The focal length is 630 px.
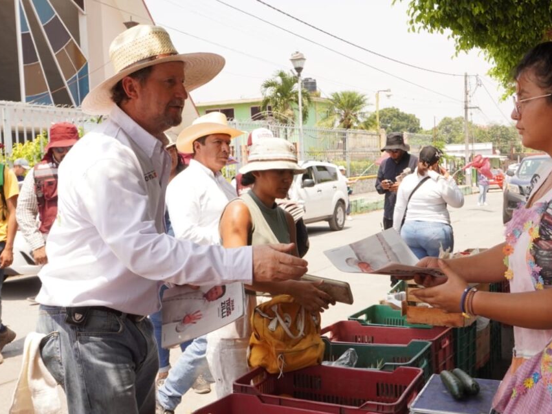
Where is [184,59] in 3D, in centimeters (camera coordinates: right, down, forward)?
(-39, -63, 269)

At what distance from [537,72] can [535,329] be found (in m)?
0.79

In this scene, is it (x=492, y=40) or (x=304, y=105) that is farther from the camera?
(x=304, y=105)

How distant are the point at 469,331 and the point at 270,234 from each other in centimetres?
165

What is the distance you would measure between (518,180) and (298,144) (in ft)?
25.9

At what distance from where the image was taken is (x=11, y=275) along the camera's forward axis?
358 inches

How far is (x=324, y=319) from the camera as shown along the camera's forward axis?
22.8 feet

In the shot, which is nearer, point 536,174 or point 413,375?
point 536,174

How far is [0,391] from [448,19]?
5969mm

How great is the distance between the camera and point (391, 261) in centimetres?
255

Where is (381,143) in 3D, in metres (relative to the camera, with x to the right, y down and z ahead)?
(5.44, -3.25, 32.08)

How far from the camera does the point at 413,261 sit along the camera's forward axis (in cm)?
279

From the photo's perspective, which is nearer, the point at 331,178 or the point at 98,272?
the point at 98,272

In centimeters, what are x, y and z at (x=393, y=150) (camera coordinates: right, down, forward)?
(146, -70, 770)

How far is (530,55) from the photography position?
1.93 m

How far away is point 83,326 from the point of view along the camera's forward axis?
92.1 inches

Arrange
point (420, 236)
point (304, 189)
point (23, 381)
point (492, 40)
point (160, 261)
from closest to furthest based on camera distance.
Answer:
point (160, 261) → point (23, 381) → point (420, 236) → point (492, 40) → point (304, 189)

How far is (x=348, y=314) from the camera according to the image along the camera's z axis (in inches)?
289

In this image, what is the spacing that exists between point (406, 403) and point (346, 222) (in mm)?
15881

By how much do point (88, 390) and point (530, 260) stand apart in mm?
1633

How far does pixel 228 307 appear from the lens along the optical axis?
252 cm

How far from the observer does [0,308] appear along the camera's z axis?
6006mm

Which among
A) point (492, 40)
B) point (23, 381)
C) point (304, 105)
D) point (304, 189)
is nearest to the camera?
point (23, 381)
